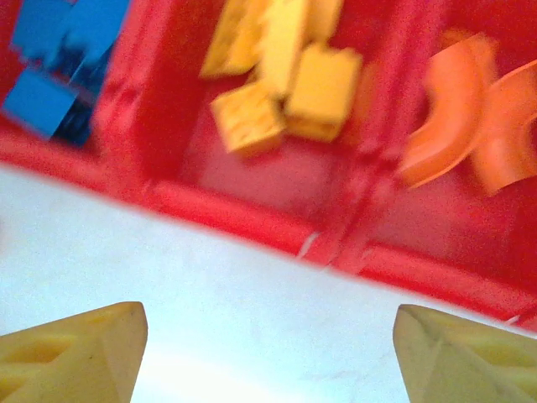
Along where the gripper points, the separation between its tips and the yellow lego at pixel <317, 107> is 11.2 centimeters.
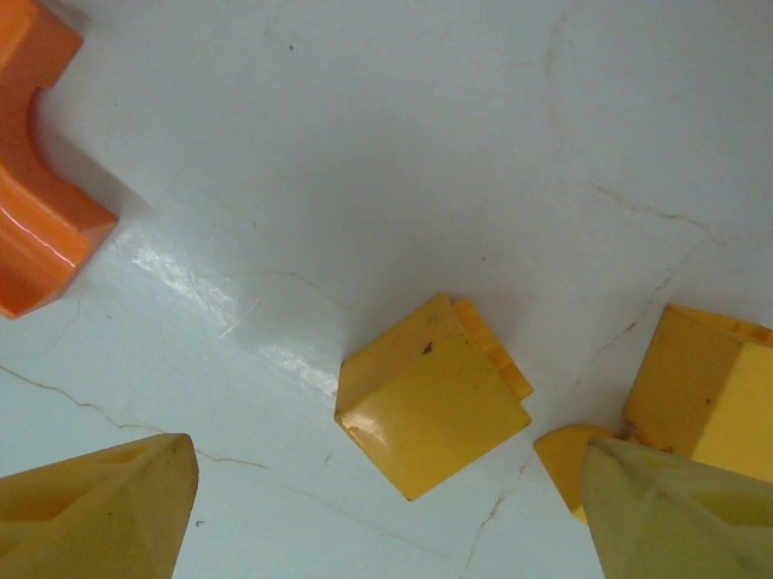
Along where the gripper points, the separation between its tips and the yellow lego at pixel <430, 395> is 2.1 centimeters.
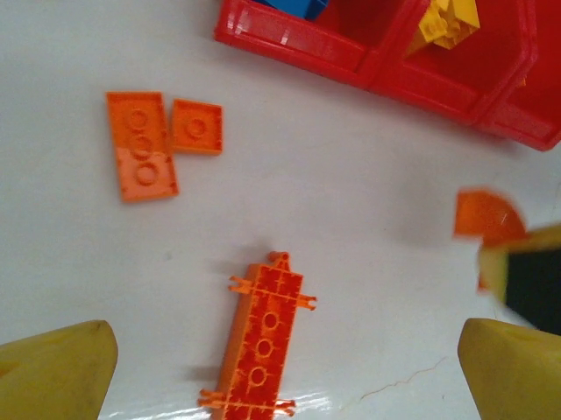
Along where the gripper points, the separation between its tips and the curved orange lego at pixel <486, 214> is 12.3 centimeters.
